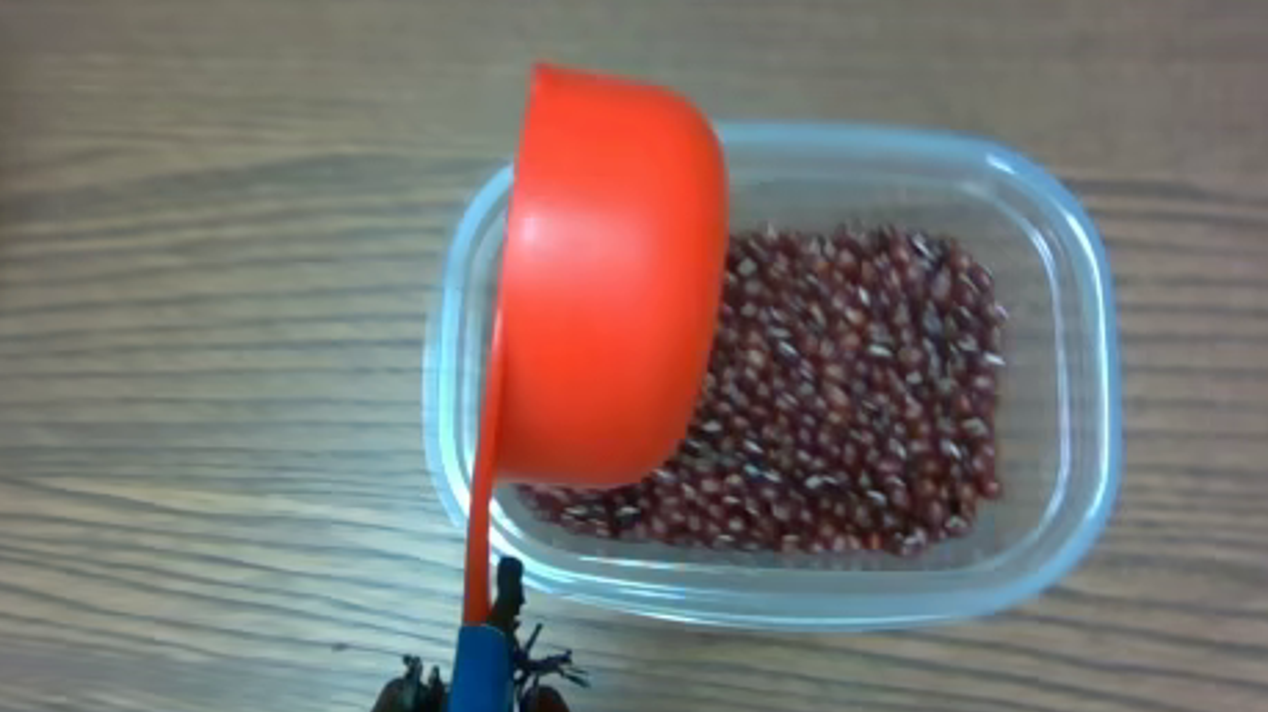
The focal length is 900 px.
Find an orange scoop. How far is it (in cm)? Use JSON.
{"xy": [614, 238], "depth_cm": 11.3}
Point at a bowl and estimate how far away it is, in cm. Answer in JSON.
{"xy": [824, 175], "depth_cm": 22.4}
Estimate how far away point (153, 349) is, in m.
0.30
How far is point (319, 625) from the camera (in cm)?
28.6
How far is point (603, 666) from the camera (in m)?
0.28
